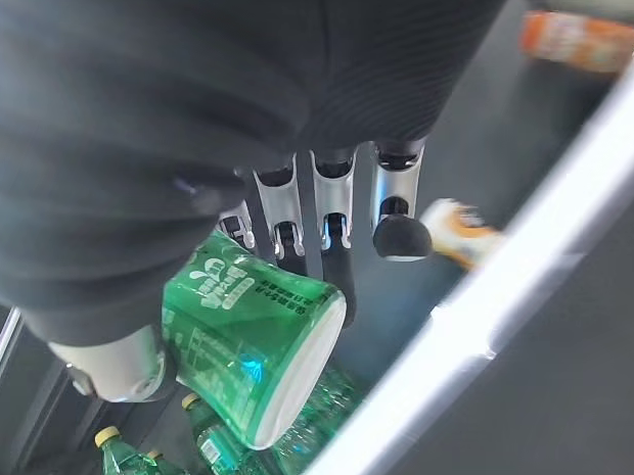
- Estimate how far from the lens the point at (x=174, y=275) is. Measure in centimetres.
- 7.6 centimetres.
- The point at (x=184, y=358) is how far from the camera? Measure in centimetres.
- 10.3 centimetres.
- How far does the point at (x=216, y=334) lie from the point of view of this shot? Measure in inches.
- 3.9 inches.
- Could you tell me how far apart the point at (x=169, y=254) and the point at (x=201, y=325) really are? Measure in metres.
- 0.042 metres.
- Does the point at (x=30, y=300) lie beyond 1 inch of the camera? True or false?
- True.
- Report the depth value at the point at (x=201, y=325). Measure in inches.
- 4.1 inches.
